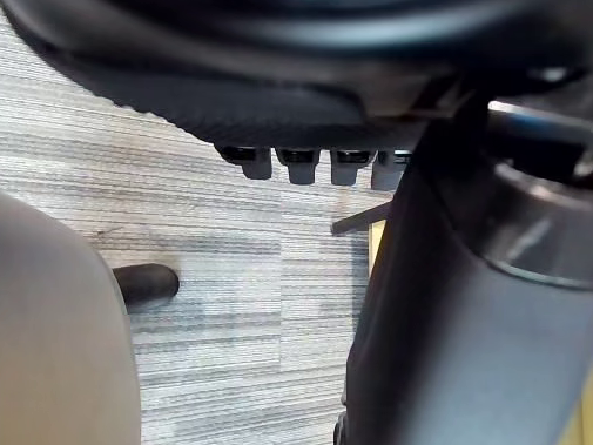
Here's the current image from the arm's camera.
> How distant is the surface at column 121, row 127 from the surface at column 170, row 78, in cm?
55.4 cm or so.
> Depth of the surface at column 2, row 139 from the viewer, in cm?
The surface at column 2, row 139 sits about 49.4 cm away.
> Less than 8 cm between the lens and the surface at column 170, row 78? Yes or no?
Yes
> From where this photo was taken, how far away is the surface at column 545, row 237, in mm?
Estimated at 36 mm.
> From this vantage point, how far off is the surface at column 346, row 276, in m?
Around 0.642 m.
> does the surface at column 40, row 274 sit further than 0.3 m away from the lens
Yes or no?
No
